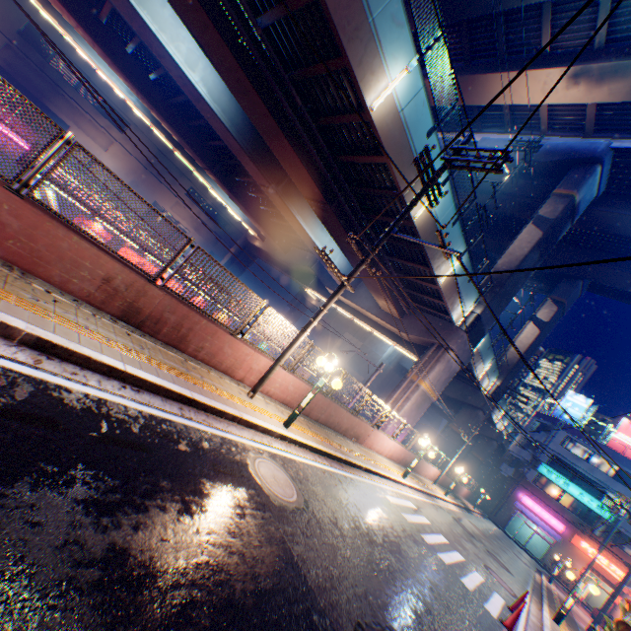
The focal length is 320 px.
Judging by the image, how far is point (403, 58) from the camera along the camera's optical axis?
10.4m

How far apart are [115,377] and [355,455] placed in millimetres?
9693

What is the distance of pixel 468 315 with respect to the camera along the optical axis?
21.3 metres

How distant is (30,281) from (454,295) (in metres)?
19.3

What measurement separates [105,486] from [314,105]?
1379 centimetres

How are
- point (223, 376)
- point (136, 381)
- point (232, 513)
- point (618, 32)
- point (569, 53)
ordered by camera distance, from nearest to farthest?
point (232, 513), point (136, 381), point (223, 376), point (618, 32), point (569, 53)

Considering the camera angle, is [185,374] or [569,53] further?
[569,53]

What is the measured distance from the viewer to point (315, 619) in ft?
12.2

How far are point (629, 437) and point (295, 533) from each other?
52.9m

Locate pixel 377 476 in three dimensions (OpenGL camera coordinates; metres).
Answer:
(2.51, -6.56, -12.84)

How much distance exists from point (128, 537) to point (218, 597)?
3.41ft

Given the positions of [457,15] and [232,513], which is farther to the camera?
[457,15]

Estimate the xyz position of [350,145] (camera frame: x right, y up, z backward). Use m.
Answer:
(1.44, 7.00, -12.98)

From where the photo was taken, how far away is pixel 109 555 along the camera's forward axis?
8.66 feet

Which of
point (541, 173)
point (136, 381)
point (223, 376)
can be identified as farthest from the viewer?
point (541, 173)

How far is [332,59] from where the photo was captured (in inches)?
397

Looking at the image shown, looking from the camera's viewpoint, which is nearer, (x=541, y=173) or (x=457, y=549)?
(x=457, y=549)

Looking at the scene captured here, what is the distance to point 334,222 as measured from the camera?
54.4ft

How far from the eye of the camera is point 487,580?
1148 cm

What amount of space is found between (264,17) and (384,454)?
19.4 meters

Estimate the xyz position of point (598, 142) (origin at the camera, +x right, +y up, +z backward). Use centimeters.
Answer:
(1992, 1216, -2217)

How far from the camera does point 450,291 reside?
18766mm

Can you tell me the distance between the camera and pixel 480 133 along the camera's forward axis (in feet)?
86.1
